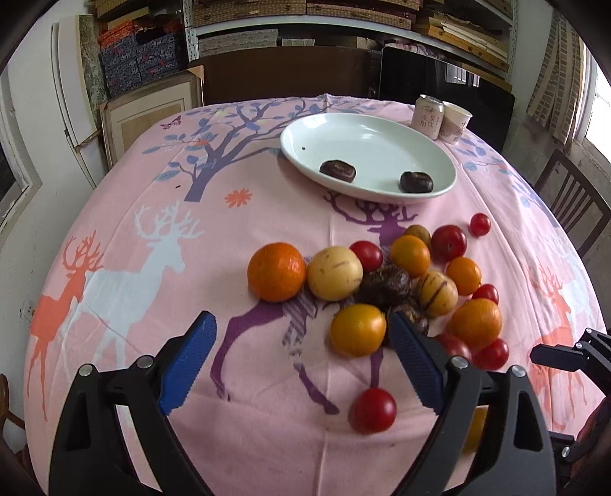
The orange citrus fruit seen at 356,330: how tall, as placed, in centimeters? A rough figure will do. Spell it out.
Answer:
three centimetres
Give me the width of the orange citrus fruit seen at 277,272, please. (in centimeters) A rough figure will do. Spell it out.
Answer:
four centimetres
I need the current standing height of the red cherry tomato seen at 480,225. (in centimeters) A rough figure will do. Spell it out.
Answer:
two centimetres
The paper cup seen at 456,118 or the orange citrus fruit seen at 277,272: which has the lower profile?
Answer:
the orange citrus fruit
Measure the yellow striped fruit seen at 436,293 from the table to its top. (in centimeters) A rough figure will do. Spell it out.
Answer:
four centimetres
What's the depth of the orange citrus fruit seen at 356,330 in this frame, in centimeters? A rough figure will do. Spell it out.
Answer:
fourteen centimetres
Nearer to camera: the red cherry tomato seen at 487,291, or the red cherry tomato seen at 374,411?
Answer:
the red cherry tomato seen at 374,411
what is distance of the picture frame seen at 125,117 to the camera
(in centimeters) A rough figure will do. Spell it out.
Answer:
eighty-two centimetres
